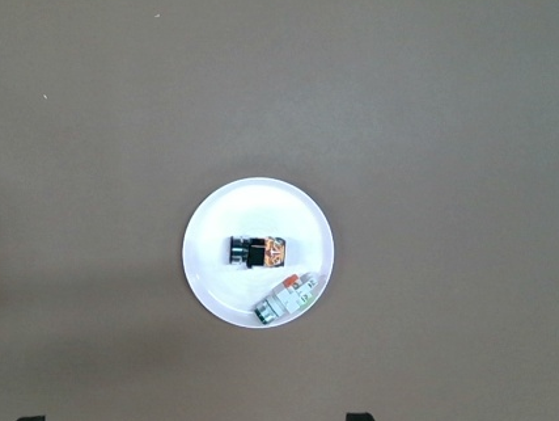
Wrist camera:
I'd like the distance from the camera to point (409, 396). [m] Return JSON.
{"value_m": 0.662}
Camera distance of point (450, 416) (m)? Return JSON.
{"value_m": 0.669}
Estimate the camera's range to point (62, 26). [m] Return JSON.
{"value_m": 0.596}
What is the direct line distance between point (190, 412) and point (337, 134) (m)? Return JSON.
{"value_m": 0.397}
